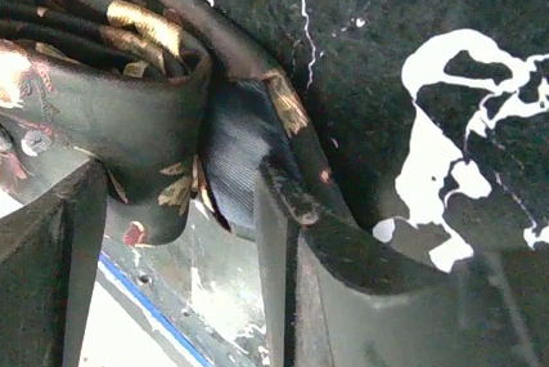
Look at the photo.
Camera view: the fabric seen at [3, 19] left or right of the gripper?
Left.
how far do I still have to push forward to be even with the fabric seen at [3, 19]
24mm.
